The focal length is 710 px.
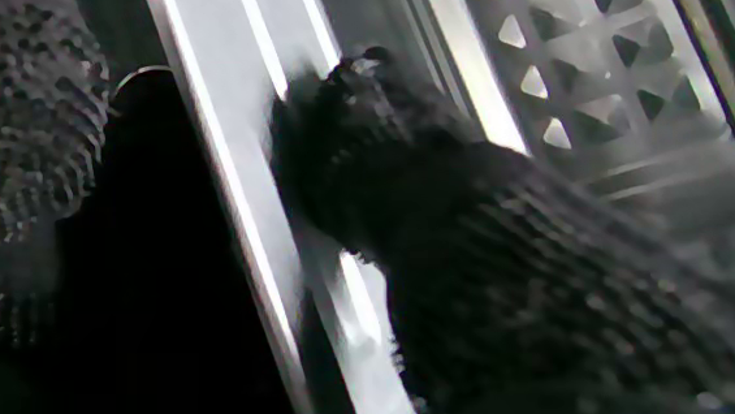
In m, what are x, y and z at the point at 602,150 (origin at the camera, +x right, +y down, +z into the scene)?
(0.084, -0.023, 0.295)

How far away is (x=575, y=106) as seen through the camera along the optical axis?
0.293 meters

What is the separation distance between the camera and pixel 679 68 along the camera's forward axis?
26.9 cm

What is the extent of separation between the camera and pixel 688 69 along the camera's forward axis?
25.8 cm

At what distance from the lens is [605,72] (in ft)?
0.932

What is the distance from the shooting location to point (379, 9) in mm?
283

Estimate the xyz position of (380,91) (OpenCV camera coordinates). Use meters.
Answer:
(0.001, -0.016, 0.100)

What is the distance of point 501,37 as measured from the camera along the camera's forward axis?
293mm

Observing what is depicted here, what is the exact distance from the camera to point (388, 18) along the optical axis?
285mm

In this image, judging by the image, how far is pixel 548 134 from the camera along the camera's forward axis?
0.987 ft

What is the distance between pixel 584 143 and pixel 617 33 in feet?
0.142

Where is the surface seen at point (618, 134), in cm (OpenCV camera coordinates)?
(8.8, -2.8, 29.1)

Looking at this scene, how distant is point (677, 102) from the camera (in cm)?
27.6
